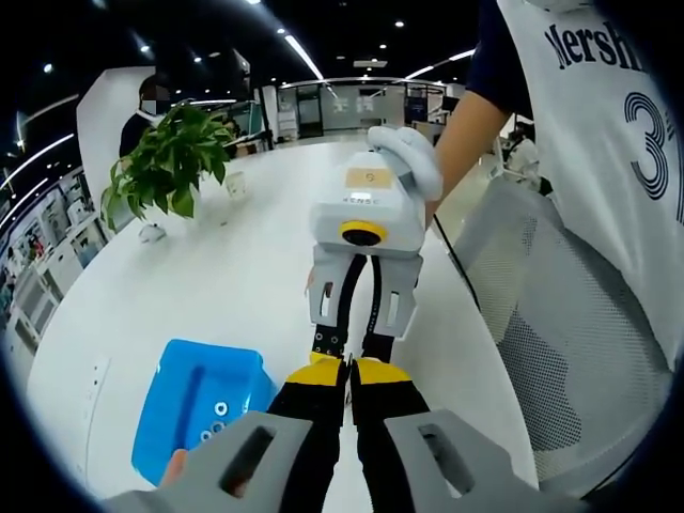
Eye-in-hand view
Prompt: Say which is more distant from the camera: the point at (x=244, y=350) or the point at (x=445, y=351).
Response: The point at (x=445, y=351).

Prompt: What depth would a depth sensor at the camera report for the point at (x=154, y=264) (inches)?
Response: 15 inches.

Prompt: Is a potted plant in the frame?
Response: Yes.

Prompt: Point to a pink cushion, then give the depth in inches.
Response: Not in frame.

